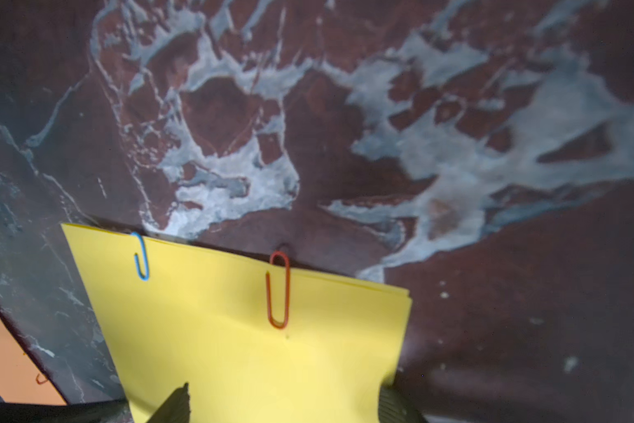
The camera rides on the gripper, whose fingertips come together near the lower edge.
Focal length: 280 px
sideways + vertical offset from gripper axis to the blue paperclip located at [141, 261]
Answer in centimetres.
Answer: left 6.3, then up 2.7
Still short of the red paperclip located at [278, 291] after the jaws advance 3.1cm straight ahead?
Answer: nope
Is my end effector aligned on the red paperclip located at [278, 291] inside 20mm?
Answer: nope
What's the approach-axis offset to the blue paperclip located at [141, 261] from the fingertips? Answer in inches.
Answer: 1.7
